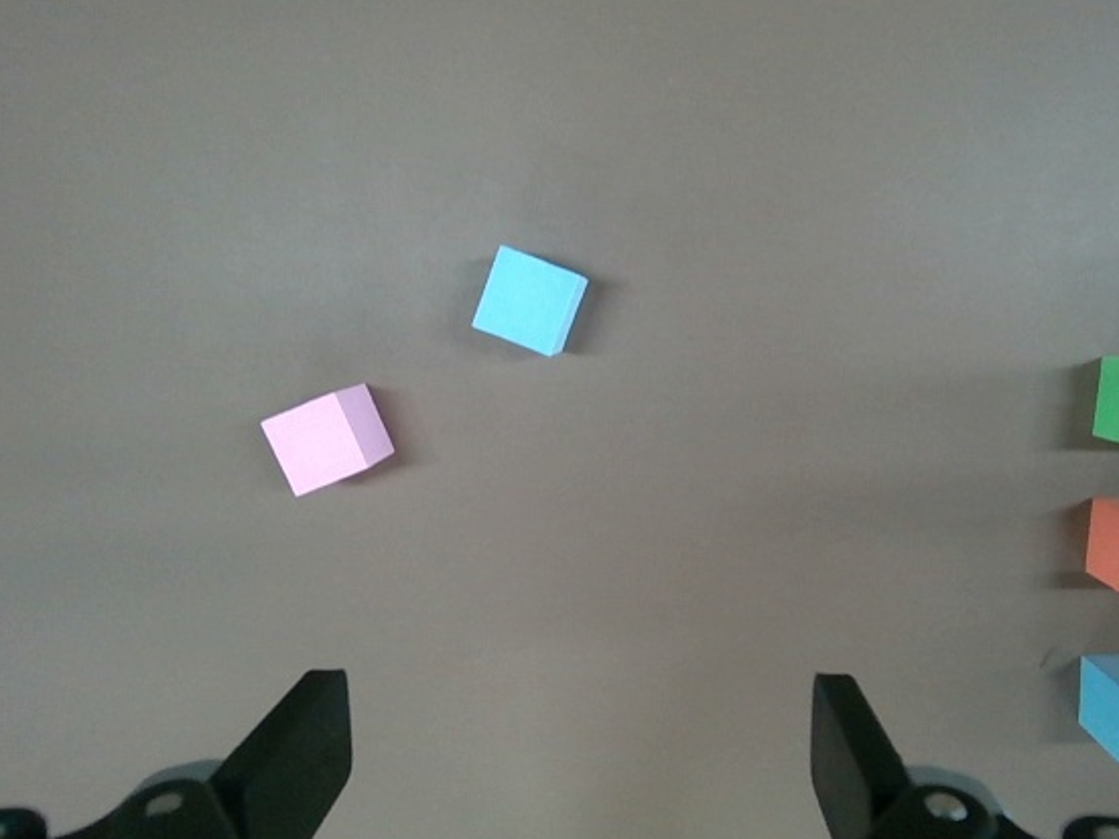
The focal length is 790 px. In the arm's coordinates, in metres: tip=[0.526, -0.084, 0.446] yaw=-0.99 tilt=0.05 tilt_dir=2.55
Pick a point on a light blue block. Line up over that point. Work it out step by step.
Light blue block: at (531, 299)
Where the gripper would land: (646, 437)
Offset right in the image: about -0.076 m
Offset up in the image: about 0.105 m
Image right, in the arm's axes = (cos(yaw), sin(yaw)) = (cos(-0.99), sin(-0.99)) = (0.549, -0.836)
Image up, in the arm's axes = (-sin(yaw), cos(yaw)) = (0.836, 0.549)
Move = offset right * image right + offset up * image up = -0.076 * (0.549, -0.836) + 0.105 * (0.836, 0.549) = (0.046, 0.121) m
New position = tip + move = (0.526, -0.084) + (0.046, 0.121) = (0.572, 0.037) m
Distance to move = sqrt(0.046^2 + 0.121^2) = 0.129 m
Already lined up (within 0.02 m)? 0.129 >= 0.02, so no
